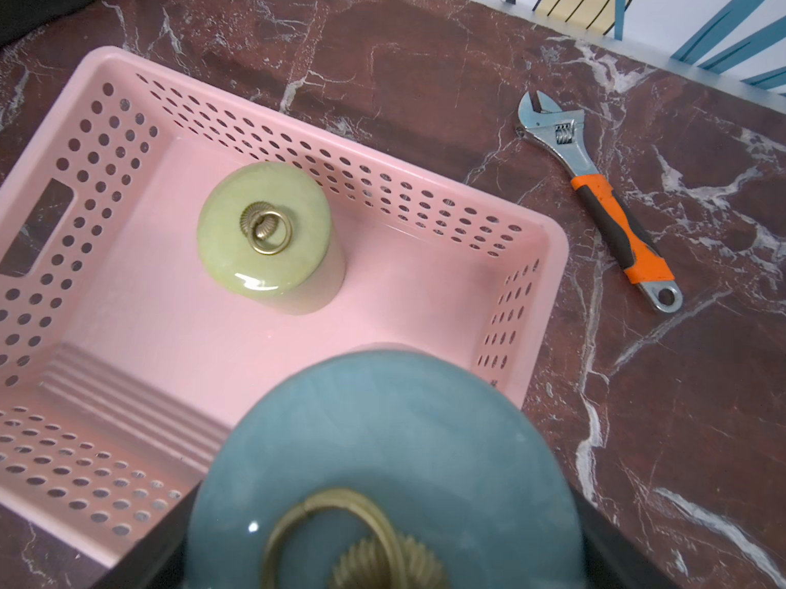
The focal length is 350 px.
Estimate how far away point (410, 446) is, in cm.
6.5
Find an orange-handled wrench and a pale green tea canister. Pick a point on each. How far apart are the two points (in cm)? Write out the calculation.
Orange-handled wrench: at (551, 127), depth ≈ 29.5 cm
Pale green tea canister: at (267, 238), depth ≈ 19.4 cm
Gap in the image plane ≈ 23.2 cm
Depth gap = 29.5 - 19.4 = 10.1 cm
Total distance = sqrt(gap in the image plane^2 + depth gap^2) = sqrt(23.2^2 + 10.1^2) = 25.3 cm
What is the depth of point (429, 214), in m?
0.248
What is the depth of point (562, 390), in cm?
26.6
